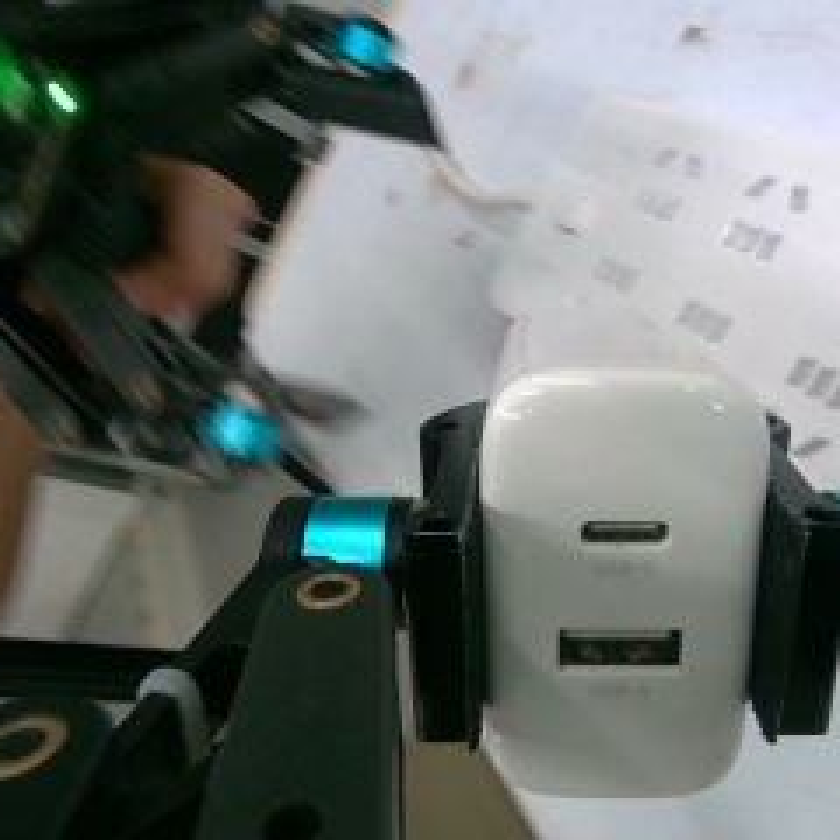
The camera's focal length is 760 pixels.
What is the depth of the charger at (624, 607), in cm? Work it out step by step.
Actual span: about 5.3 cm
Opposite edges: (624, 358), (624, 796)
Span in the image = 796 - 358 = 438 px
Distance from the camera = focal length * actual span / span in the image = 760 * 5.3 / 438 = 9.2 cm
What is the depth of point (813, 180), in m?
0.195
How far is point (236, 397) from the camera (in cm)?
18.4
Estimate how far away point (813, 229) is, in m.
0.191
